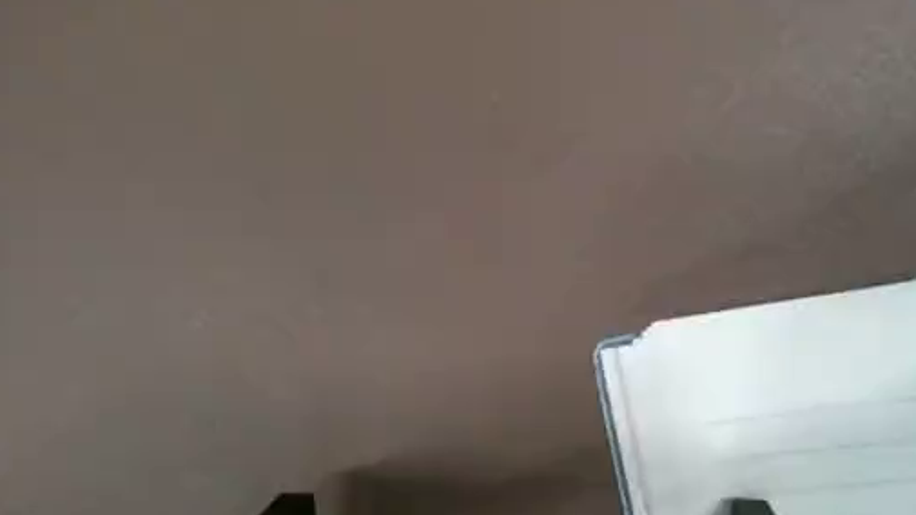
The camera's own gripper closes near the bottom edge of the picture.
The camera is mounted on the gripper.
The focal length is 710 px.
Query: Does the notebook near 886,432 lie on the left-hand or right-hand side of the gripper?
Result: Right.
